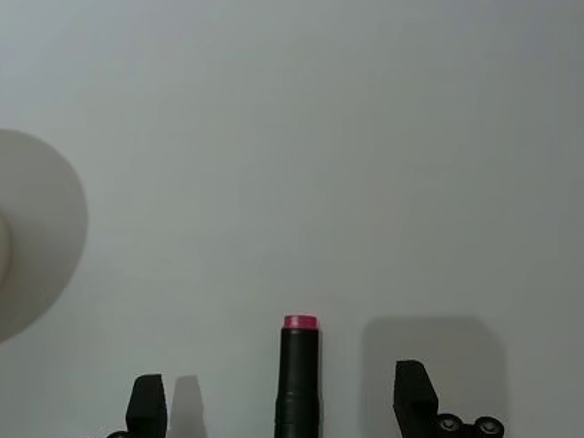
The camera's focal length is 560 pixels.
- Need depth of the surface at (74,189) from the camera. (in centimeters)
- 23.2 centimeters
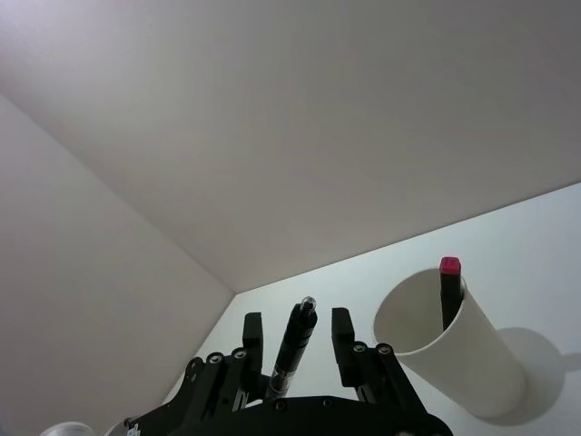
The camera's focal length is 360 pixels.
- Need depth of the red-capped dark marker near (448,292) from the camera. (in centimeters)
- 25.2 centimeters
